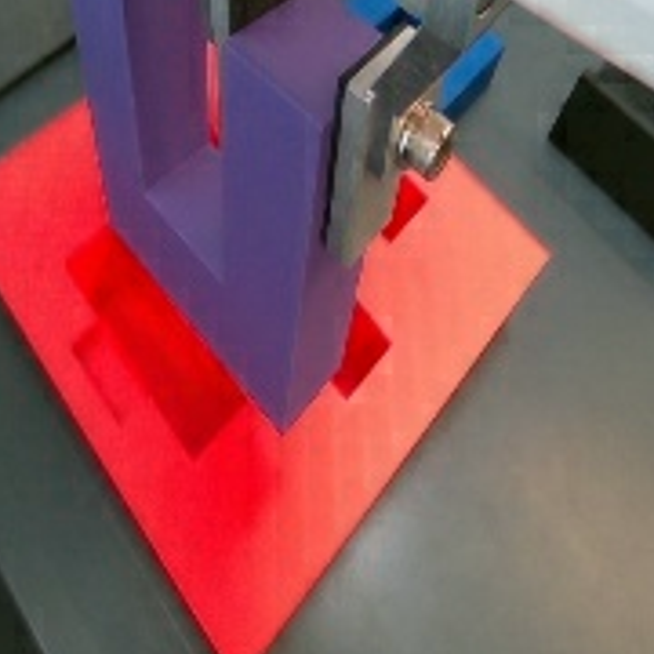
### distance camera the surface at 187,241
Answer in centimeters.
17.8 cm, roughly.

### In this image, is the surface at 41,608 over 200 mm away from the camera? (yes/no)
Yes

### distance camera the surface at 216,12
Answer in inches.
It's roughly 4.8 in from the lens.

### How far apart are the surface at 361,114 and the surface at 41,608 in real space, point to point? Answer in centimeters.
Around 25.1 cm, point to point.

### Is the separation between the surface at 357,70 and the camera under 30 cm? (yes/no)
Yes

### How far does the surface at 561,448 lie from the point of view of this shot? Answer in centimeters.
Its depth is about 34.2 cm.

